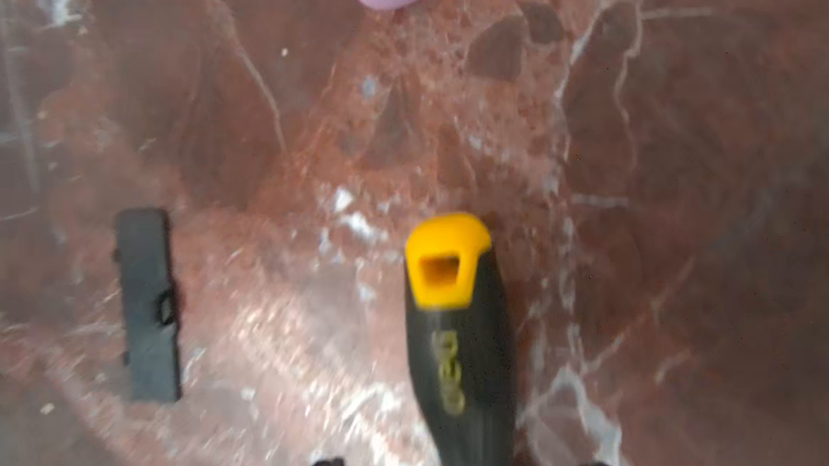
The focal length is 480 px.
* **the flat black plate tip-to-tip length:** 58 mm
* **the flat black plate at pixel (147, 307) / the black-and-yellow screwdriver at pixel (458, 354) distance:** 107 mm
